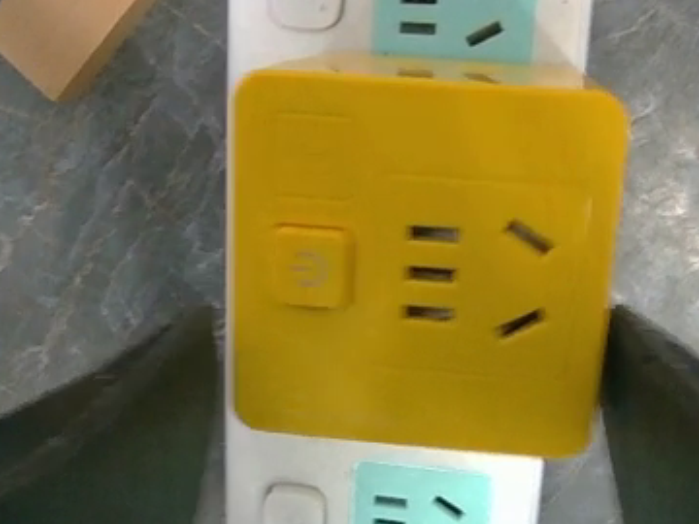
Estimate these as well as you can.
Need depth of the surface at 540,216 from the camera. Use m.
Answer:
0.119 m
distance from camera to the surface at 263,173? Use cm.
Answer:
12.5 cm
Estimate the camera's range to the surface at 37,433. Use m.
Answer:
0.093 m
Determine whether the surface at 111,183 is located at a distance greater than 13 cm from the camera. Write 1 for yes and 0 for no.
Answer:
1
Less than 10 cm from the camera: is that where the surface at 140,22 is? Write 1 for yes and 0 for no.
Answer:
0
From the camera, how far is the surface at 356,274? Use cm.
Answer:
12.6 cm
